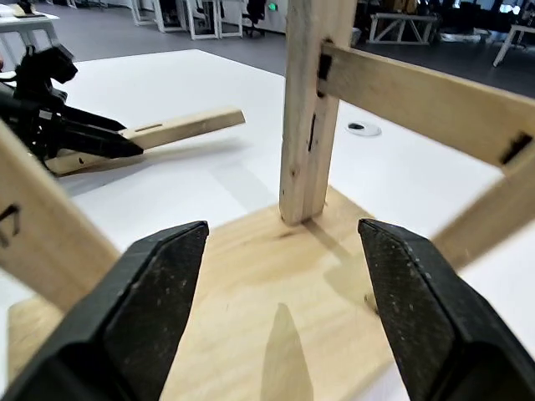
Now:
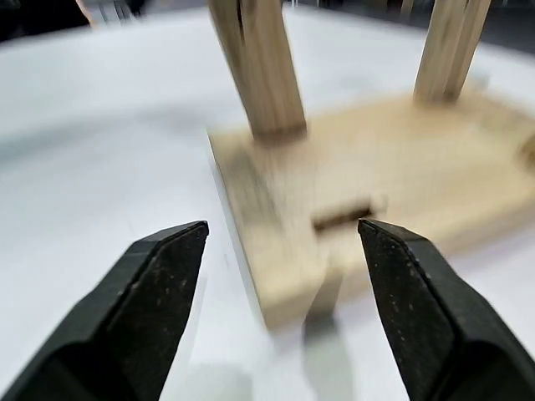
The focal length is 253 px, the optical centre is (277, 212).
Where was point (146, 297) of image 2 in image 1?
on the gripper
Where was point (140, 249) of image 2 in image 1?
on the gripper
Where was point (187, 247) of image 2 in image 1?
on the gripper
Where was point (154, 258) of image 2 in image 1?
on the gripper
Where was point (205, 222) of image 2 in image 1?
on the gripper
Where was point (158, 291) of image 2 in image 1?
on the gripper
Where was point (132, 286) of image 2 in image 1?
on the gripper
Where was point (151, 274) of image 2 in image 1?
on the gripper
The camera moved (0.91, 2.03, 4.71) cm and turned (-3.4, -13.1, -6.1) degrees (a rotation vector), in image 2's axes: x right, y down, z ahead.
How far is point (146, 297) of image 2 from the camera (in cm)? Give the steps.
Same point in image 1: it moves with the camera, so can't triangulate
Estimated depth ≈ 6.2 cm
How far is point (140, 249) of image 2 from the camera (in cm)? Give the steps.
Same point in image 1: it moves with the camera, so can't triangulate
Estimated depth ≈ 6.9 cm
